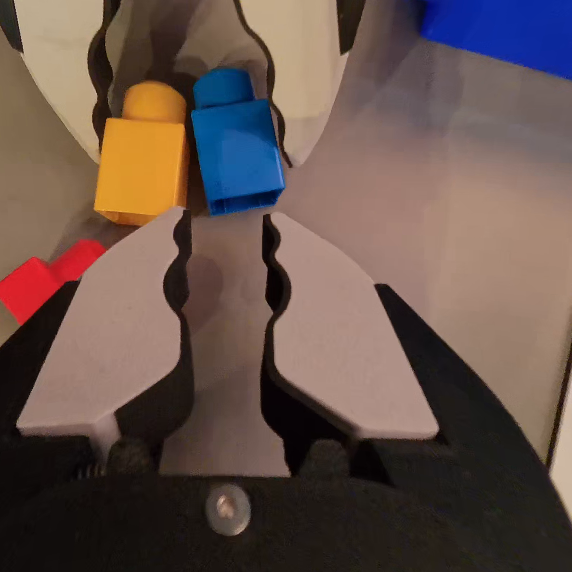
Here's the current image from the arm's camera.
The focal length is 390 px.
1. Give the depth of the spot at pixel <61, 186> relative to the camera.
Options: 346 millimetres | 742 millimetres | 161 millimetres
161 millimetres
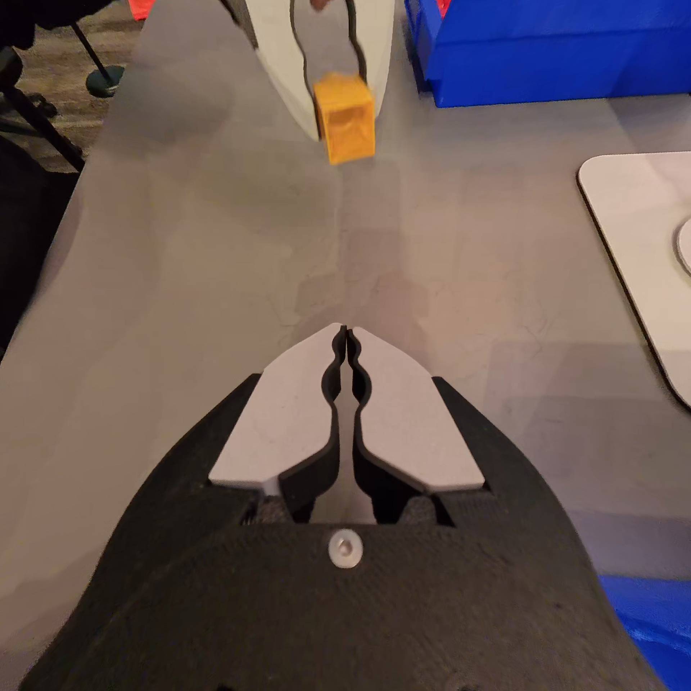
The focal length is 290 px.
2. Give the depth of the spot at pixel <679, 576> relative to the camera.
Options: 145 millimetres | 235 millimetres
145 millimetres
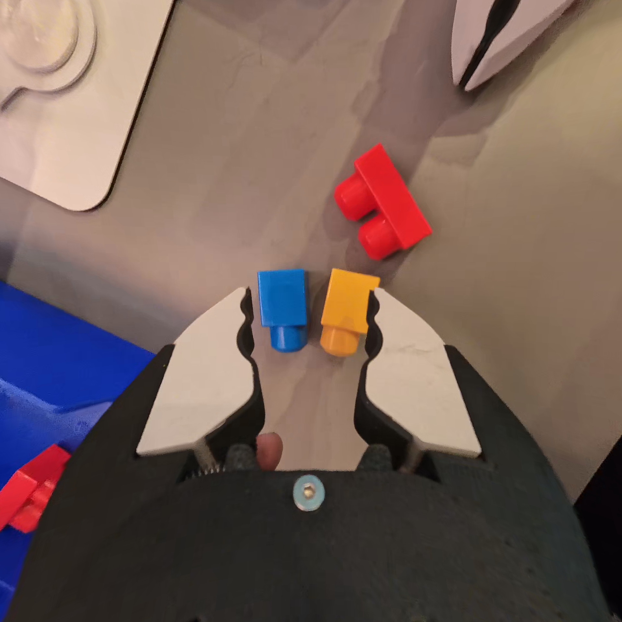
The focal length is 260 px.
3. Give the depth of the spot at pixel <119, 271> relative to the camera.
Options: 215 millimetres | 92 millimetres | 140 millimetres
215 millimetres
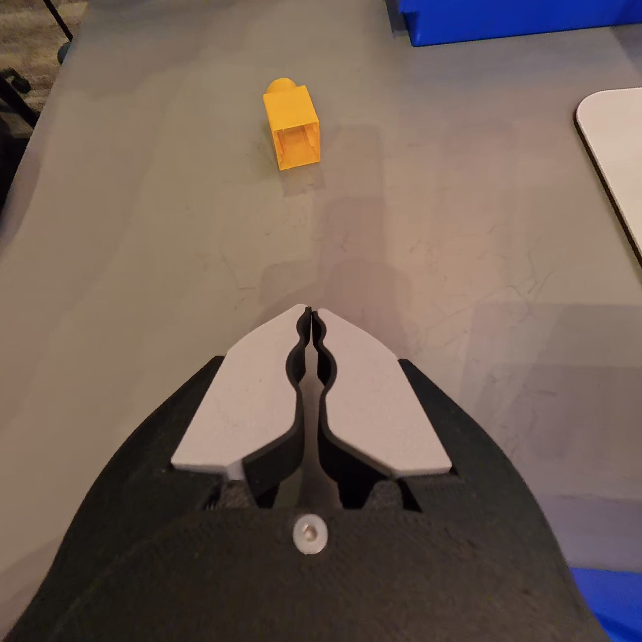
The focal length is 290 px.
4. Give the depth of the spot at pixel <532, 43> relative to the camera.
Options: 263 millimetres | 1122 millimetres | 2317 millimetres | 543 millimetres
263 millimetres
